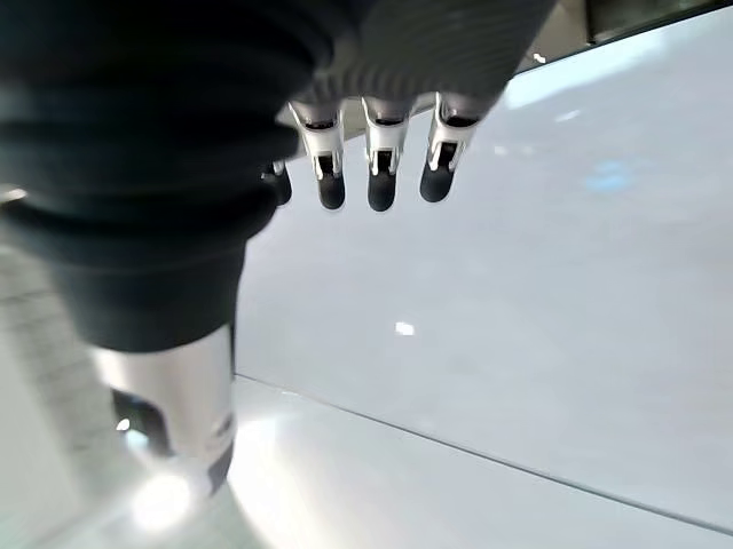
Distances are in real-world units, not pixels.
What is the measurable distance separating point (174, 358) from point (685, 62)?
0.596 metres

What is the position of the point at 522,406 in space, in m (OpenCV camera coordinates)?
(0.313, 0.207, 0.647)

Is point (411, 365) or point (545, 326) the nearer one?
point (545, 326)

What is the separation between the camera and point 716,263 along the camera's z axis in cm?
42.4

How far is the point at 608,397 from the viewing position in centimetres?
54.6

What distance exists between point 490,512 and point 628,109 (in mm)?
722

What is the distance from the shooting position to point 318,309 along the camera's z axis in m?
1.027

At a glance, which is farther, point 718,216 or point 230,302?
point 718,216

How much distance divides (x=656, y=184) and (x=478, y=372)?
15.89 inches

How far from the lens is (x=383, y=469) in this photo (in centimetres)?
91.8

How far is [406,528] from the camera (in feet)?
2.838

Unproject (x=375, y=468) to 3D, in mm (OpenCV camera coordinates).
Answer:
(71, 461, 939)

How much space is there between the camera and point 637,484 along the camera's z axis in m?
0.545

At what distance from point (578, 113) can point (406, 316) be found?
1.522 ft

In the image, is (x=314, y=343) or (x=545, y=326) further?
(x=314, y=343)

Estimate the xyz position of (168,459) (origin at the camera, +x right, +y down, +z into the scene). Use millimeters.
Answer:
(-35, 33, 70)

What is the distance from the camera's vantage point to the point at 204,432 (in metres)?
0.072

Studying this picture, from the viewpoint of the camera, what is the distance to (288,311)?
3.780 ft

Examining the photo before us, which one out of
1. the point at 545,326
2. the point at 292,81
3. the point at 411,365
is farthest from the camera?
the point at 411,365

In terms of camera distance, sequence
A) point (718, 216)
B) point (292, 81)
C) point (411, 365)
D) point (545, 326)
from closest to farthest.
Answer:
point (292, 81) → point (718, 216) → point (545, 326) → point (411, 365)

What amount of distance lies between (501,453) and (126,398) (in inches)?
30.76

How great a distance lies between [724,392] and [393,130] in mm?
572

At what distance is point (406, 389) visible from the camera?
2.776 ft
